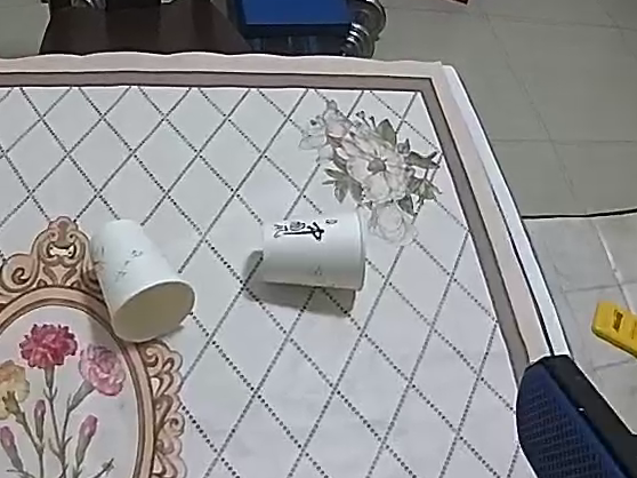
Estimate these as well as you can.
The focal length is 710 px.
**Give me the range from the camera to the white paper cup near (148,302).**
around 555 mm

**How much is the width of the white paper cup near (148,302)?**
around 60 mm

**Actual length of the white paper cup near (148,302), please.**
around 102 mm

